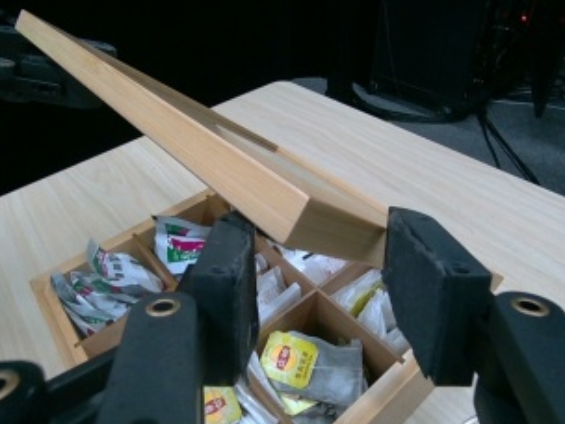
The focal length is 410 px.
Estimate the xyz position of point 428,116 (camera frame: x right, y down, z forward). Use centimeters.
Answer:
(63.9, -42.0, 175.9)

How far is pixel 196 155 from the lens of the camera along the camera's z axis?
0.375ft

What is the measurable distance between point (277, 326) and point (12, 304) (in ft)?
0.908

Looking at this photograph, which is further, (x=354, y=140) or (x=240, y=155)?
(x=354, y=140)

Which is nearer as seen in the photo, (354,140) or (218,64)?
(354,140)

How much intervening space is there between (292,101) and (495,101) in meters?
1.622

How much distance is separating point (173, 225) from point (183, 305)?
26.4 centimetres

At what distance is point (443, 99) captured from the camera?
170.8cm

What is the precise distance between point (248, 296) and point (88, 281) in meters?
0.262

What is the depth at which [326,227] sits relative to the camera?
88mm

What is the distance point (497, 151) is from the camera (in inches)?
62.23

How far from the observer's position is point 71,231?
1.465 feet

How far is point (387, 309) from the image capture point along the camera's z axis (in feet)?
0.848

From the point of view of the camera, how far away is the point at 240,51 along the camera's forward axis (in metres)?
1.055

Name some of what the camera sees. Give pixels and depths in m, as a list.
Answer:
- lid (329,227): 0.089 m

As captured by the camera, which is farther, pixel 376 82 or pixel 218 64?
pixel 376 82

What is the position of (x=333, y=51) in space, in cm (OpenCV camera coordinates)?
(20.3, -63.8, 159.6)

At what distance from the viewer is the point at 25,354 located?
33.6cm
